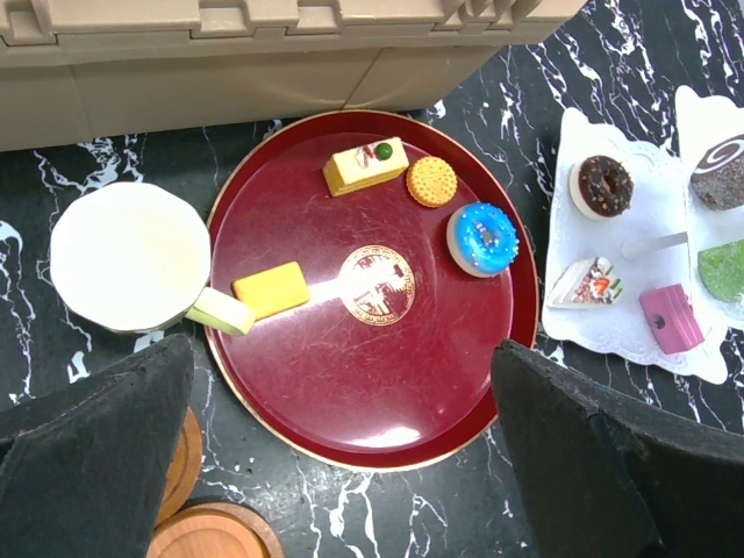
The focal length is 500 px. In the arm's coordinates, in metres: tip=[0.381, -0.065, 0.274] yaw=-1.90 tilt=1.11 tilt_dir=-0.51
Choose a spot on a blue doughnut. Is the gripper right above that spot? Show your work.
Blue doughnut: pixel (481, 235)
Where the gripper would land: (229, 367)
Offset right in the image ≈ 0.210 m
Offset up in the image ≈ 0.118 m
Image right, in the arm's axes = (cos(yaw), sin(yaw)) = (cos(-1.90), sin(-1.90)) = (-0.323, -0.946)
Image up, in the arm's axes = (-sin(yaw), cos(yaw)) = (0.946, -0.323)
Move = offset right × image right + offset up × image up = 0.210 × (-0.323, -0.946) + 0.118 × (0.946, -0.323) = (0.044, -0.237) m
Target = tip + move = (0.381, -0.065) + (0.044, -0.237) = (0.425, -0.302) m
Distance to move = √(0.044² + (-0.237)²) = 0.241 m
Lined up (within 0.02 m)? 0.241 ≥ 0.02, so no
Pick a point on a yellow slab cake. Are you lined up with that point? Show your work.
Yellow slab cake: pixel (372, 163)
Where the gripper would land: (229, 367)
Offset right in the image ≈ 0.103 m
Offset up in the image ≈ 0.167 m
Image right, in the arm's axes = (cos(yaw), sin(yaw)) = (cos(-1.90), sin(-1.90)) = (-0.323, -0.946)
Image up, in the arm's axes = (-sin(yaw), cos(yaw)) = (0.946, -0.323)
Move = offset right × image right + offset up × image up = 0.103 × (-0.323, -0.946) + 0.167 × (0.946, -0.323) = (0.125, -0.151) m
Target = tip + move = (0.381, -0.065) + (0.125, -0.151) = (0.506, -0.216) m
Distance to move = √(0.125² + (-0.151)²) = 0.196 m
Lined up (within 0.02 m)? 0.196 ≥ 0.02, so no
